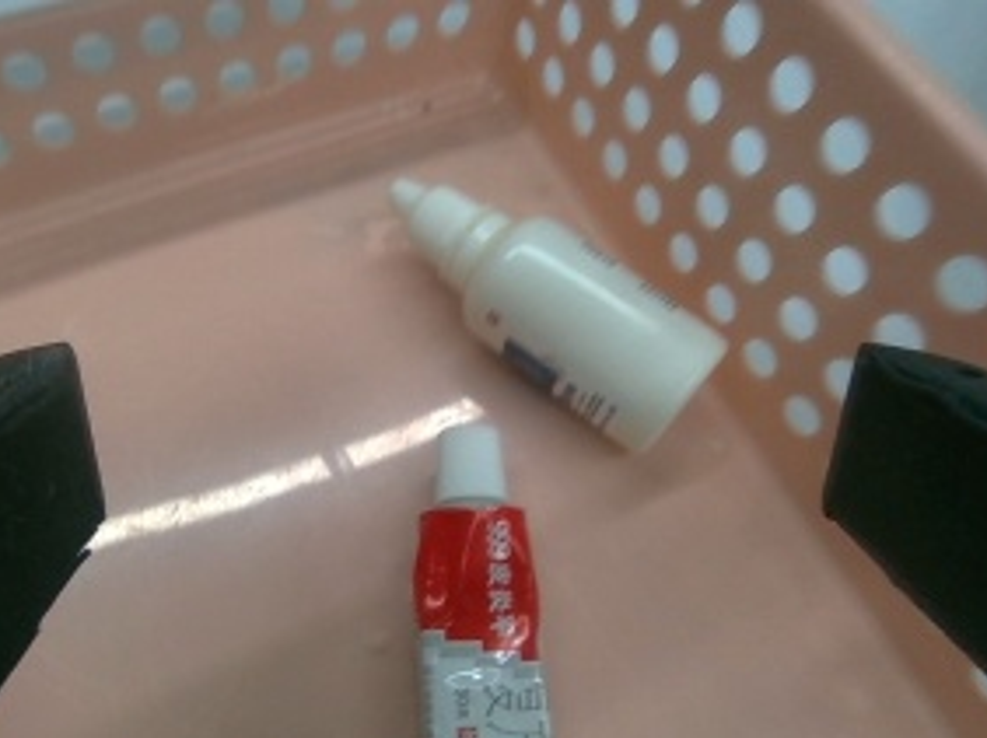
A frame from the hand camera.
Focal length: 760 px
Input: Estimate how far from the lens the white cap near [470, 470] is. A rough figure will do.
Output: approximately 15 cm
